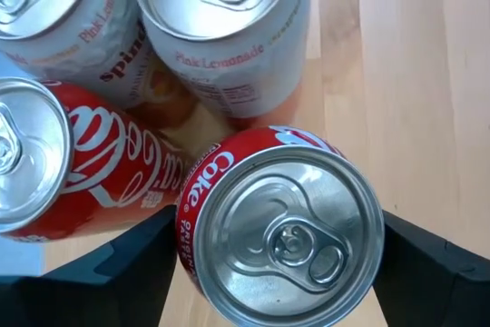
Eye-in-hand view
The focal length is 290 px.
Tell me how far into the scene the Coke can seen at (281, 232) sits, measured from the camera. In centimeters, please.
8.1 centimetres
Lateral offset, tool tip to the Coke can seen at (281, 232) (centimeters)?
Right 0.3 centimetres
